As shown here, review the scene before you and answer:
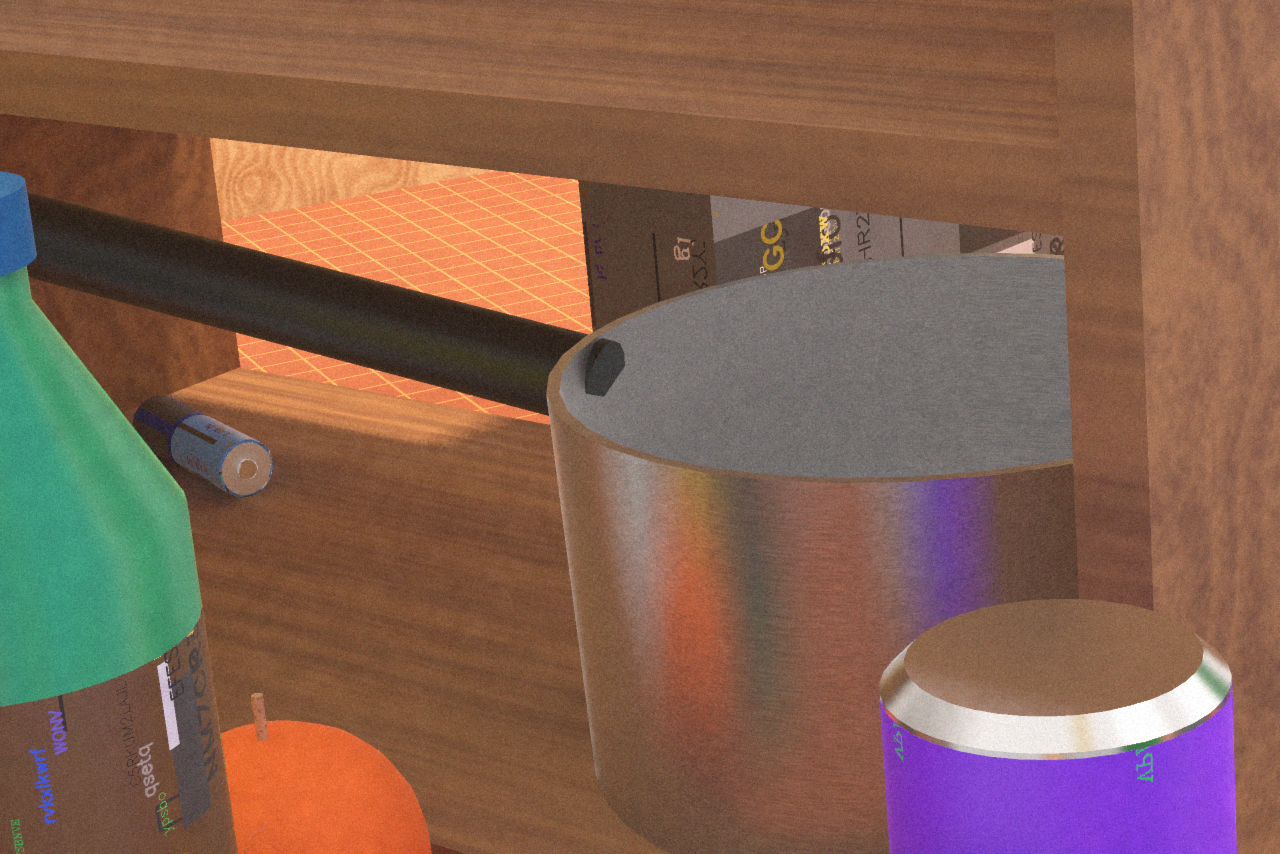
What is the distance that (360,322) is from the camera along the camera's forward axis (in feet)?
2.41

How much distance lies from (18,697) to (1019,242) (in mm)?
582

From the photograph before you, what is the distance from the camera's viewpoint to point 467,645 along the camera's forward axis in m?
0.79

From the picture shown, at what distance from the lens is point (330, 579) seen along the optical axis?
84.7 cm

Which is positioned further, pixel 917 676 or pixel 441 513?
pixel 441 513

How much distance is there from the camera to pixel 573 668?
2.528 ft

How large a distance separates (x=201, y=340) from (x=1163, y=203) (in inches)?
22.75

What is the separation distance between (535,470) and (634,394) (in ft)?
0.63

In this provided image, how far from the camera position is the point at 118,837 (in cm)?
52.0

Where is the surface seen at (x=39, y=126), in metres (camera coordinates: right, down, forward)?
(-0.195, -0.097, 0.972)

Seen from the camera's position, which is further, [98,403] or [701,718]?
[701,718]

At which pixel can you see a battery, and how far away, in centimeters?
(204, 446), 92.3 centimeters

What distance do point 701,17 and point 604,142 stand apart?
86mm

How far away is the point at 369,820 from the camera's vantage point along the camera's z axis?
24.51 inches

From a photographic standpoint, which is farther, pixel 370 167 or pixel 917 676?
pixel 370 167

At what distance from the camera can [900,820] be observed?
453 millimetres

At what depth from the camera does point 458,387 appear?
729 millimetres

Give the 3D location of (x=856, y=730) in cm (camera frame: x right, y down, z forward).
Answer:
(4.5, 6.3, 62.4)
